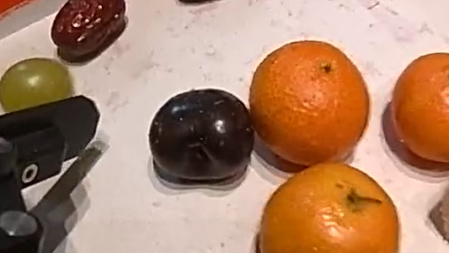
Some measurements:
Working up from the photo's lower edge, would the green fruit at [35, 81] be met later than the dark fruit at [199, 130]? yes
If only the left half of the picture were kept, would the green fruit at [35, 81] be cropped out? no
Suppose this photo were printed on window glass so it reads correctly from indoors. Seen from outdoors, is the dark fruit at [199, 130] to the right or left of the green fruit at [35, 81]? left
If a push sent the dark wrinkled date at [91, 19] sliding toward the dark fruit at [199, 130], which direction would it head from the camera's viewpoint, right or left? right
